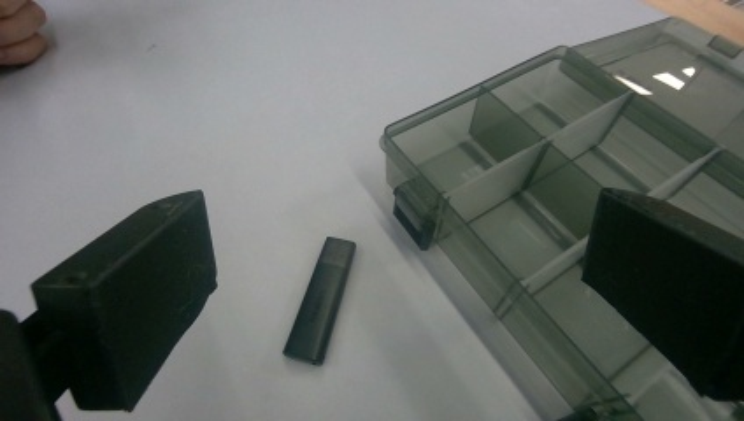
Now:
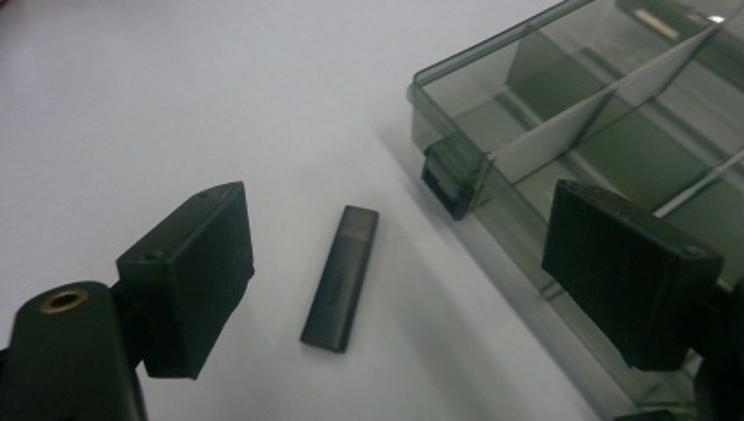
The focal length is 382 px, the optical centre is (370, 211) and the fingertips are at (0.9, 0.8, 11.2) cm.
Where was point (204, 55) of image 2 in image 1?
[209, 106]
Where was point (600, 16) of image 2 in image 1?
[547, 78]
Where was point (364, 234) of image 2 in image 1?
[342, 261]
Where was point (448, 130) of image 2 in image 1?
[413, 174]
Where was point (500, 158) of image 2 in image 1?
[454, 197]
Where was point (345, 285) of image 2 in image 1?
[324, 305]
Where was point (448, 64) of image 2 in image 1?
[415, 118]
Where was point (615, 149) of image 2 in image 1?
[561, 190]
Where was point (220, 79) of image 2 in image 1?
[222, 127]
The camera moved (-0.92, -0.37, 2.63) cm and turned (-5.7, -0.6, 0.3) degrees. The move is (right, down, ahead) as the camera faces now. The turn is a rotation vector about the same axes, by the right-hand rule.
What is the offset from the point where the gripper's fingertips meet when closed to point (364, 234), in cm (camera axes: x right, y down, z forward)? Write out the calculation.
Same point in image 1: (342, 261)
Lens distortion: small
With the camera's turn undone = (342, 261) rotated by (5.7, 0.6, -0.3) degrees = (346, 223)
Parallax in x = 346 - 364 = -18 px
Pixels from centre = 346 - 370 = -24 px
Depth = (focal length * move right - pixels from centre * move ahead) / parallax = (382 * (-0.92) - (-24) * 2.63) / (-18) = (-351.44 - (-63.12)) / (-18) = -288.32 / (-18) = 16.0 cm
Right of the camera = (x - centre x) * depth / focal length = (364 - 370) * 16.0 / 382 = -0.3 cm
Down from the camera = (y - centre y) * depth / focal length = (234 - 211) * 16.0 / 382 = 1.0 cm
From the fingertips = (right, down, depth) - fingertips = (-0.3, 1.0, 16.0) - (0.9, 0.8, 11.2) = (-1.2, 0.2, 4.8) cm
Between the fingers? no
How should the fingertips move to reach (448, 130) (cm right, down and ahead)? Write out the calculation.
Same point in image 1: (413, 174)
Lens distortion: small
With the camera's turn undone = (413, 174) rotated by (5.7, 0.6, -0.3) degrees = (417, 135)
Parallax in x = 417 - 448 = -31 px
Pixels from centre = 417 - 370 = 47 px
Depth = (focal length * move right - pixels from centre * move ahead) / parallax = (382 * (-0.92) - 47 * 2.63) / (-31) = (-351.44 - 123.61) / (-31) = -475.05 / (-31) = 15.3 cm
Right of the camera = (x - centre x) * depth / focal length = (448 - 370) * 15.3 / 382 = 3.1 cm
Down from the camera = (y - centre y) * depth / focal length = (130 - 211) * 15.3 / 382 = -3.2 cm
From the fingertips = (right, down, depth) - fingertips = (3.1, -3.2, 15.3) - (0.9, 0.8, 11.2) = (2.2, -4.0, 4.1) cm
Between the fingers? no
